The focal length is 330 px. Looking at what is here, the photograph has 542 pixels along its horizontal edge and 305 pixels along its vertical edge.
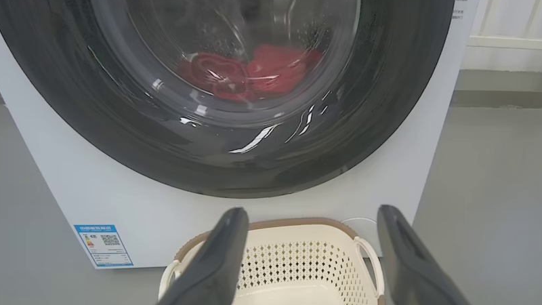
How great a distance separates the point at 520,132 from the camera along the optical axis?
1099mm

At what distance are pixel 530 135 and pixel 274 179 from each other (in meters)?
1.11

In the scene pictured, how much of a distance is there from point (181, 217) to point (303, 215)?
0.676 feet

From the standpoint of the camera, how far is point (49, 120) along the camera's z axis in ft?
1.59

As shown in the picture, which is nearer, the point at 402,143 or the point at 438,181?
the point at 402,143

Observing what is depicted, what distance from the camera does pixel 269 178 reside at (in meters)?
0.47

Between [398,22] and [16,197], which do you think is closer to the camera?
[398,22]

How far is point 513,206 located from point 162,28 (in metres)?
0.88

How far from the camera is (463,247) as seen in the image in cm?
67.0

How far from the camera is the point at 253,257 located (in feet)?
1.92

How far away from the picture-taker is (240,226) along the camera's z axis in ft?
0.31

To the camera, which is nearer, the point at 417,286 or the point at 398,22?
the point at 417,286

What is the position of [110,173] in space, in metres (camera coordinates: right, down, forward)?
(-0.238, 0.033, 0.526)

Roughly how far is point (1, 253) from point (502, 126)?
4.991 ft

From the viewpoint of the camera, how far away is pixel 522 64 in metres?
1.43

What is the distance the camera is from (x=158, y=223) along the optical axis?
58.0 centimetres

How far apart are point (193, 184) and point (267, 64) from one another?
8.30 inches

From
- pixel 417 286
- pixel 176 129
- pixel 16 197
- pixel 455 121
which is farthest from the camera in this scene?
pixel 455 121

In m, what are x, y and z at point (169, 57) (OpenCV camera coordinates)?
(-0.147, -0.139, 0.526)

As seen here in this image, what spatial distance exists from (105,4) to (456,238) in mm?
769

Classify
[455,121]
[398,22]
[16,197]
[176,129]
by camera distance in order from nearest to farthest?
[398,22], [176,129], [16,197], [455,121]

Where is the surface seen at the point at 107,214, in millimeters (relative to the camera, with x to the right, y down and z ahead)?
(-268, 104, 571)

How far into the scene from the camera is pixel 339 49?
44.0 cm
